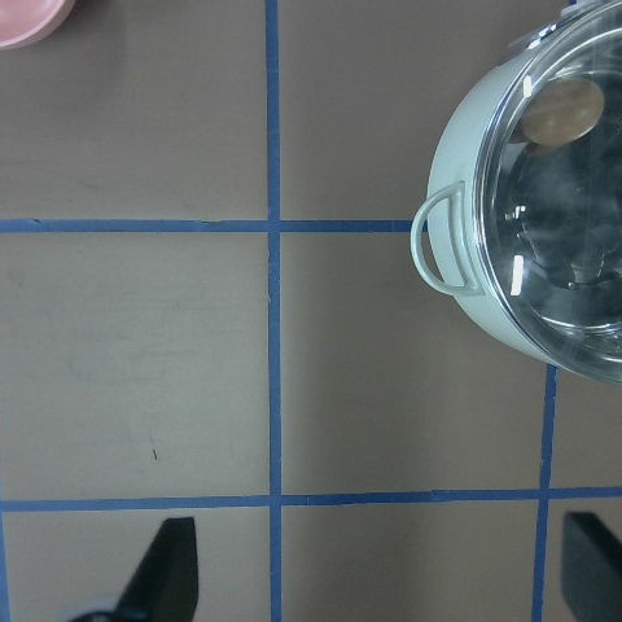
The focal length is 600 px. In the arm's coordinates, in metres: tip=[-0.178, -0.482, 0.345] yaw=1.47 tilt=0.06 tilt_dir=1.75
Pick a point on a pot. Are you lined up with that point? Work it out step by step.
Pot: pixel (578, 213)
Going straight down, the gripper lands at: (322, 341)
Offset right in the picture ≈ 0.196 m
Offset up in the picture ≈ 0.101 m
Picture right, in the arm's axes = (cos(yaw), sin(yaw)) = (cos(1.47), sin(1.47)) = (0.101, 0.995)
Picture up, in the arm's axes = (-sin(yaw), cos(yaw)) = (-0.995, 0.101)
Move = offset right * picture right + offset up * picture up = 0.196 * (0.101, 0.995) + 0.101 * (-0.995, 0.101) = (-0.081, 0.205) m
New position = tip + move = (-0.178, -0.482) + (-0.081, 0.205) = (-0.259, -0.277) m
Length of the move = sqrt((-0.081)^2 + 0.205^2) = 0.220 m
Lined up (within 0.02 m)? 0.220 >= 0.02, so no
